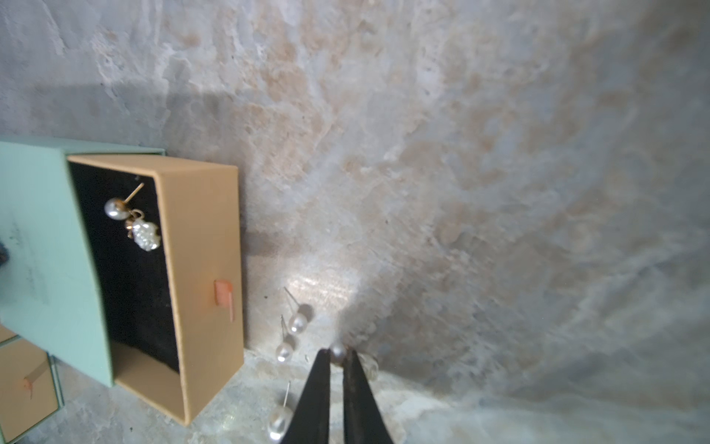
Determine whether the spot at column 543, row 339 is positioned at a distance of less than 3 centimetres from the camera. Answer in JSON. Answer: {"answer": false}
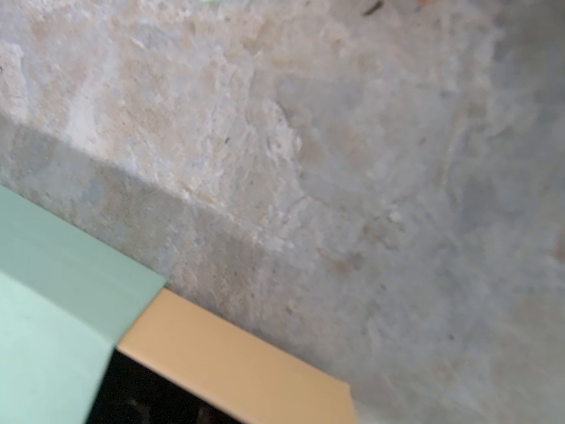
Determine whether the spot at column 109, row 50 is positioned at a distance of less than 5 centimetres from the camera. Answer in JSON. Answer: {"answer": false}
